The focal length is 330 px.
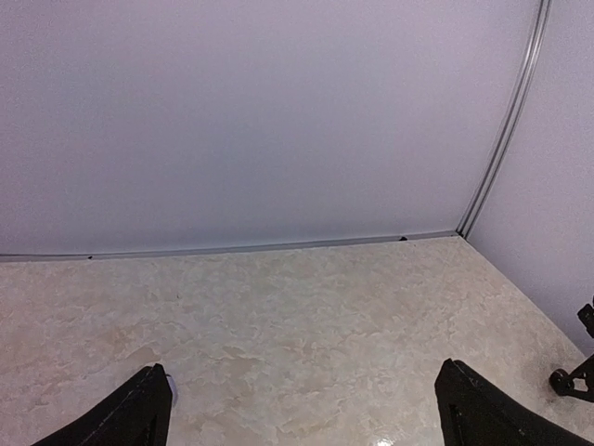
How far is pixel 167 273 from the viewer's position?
47.6 centimetres

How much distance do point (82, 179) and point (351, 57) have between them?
1.543 feet

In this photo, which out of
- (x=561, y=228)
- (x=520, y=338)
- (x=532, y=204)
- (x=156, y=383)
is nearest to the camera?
(x=156, y=383)

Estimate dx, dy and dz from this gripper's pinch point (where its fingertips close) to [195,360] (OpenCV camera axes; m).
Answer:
(-0.125, 0.114, 0.265)

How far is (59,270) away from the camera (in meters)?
0.413

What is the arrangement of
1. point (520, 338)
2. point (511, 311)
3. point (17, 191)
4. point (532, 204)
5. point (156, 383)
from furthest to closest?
point (532, 204)
point (511, 311)
point (520, 338)
point (17, 191)
point (156, 383)

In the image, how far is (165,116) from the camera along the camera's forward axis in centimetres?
43.2

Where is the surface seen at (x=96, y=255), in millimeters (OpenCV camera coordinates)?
(-345, 55, 489)

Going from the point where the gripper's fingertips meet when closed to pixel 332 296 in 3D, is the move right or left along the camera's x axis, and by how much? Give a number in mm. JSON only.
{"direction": "right", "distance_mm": 54}

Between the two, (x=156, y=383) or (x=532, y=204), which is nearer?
(x=156, y=383)

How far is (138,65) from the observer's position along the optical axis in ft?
1.236

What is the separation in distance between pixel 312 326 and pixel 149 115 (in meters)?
0.382

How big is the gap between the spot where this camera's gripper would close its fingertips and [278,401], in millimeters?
287

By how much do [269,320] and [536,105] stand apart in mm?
801

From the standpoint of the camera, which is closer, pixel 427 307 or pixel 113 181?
pixel 113 181

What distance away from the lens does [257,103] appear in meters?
0.477

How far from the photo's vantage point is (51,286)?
0.383m

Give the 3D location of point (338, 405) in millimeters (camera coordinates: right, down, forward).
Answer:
(47, 215, 346)

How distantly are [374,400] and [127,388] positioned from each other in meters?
0.361

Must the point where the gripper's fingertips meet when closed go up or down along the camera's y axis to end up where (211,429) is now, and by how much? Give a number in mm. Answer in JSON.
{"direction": "down", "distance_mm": 164}

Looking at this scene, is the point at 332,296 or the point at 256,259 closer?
the point at 332,296

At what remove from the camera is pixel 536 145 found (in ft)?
2.153

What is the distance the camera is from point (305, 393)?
35.3 centimetres

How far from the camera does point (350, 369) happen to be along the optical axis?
0.396 metres

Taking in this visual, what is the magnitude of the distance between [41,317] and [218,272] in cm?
28.3

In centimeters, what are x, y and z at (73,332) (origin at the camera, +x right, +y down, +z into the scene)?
(-28.8, 13.9, 33.7)

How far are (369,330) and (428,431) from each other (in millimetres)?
177
